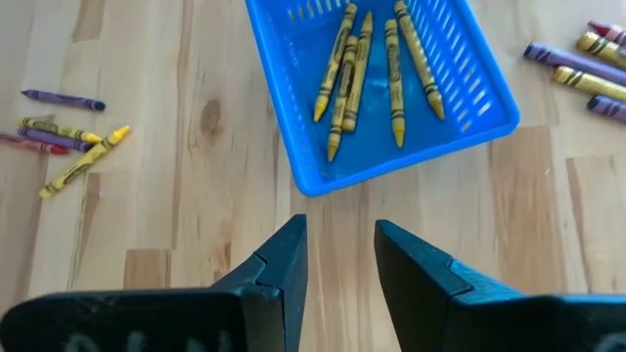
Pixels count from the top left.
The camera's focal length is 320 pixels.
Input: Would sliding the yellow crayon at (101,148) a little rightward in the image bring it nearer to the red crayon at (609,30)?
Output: Yes
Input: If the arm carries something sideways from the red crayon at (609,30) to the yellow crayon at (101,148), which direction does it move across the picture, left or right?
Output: Left
